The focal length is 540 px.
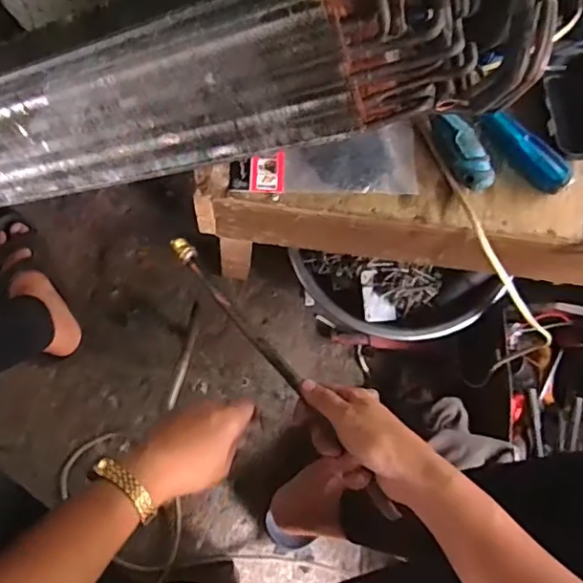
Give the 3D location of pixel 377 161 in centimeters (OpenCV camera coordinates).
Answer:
(7.8, -12.3, 52.3)

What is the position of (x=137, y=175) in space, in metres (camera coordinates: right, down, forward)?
(-0.144, -0.108, 0.481)

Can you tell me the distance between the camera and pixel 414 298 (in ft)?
2.557

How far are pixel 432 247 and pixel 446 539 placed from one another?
27.8cm

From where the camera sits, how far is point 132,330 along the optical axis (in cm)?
79.1

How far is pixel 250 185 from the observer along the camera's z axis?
50.9 centimetres

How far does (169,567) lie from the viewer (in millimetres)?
706

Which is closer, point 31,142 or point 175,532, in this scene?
point 31,142

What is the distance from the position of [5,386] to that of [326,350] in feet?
1.541

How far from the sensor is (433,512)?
16.35 inches

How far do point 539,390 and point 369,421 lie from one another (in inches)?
16.73

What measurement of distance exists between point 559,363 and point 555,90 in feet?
1.229

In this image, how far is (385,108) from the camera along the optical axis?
40.9cm

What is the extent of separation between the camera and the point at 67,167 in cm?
49.0

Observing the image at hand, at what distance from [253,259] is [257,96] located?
1.470ft

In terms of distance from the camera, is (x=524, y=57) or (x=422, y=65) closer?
(x=524, y=57)

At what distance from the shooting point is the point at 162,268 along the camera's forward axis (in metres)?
0.830

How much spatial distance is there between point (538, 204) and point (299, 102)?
265mm

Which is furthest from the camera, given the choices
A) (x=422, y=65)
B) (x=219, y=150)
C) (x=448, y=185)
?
(x=448, y=185)

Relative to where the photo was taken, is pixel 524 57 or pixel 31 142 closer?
pixel 524 57

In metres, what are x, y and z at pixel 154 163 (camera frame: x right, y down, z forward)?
(-0.124, -0.115, 0.467)

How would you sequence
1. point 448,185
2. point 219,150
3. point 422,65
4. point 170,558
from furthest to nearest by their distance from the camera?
1. point 170,558
2. point 448,185
3. point 219,150
4. point 422,65

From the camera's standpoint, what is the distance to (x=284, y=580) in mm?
733
